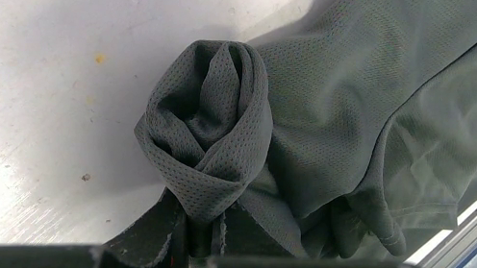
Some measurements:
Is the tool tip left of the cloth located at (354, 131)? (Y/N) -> Y
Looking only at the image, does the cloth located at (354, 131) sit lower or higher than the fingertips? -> higher
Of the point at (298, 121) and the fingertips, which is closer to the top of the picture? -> the point at (298, 121)
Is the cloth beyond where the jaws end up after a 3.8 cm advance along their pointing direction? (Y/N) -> N
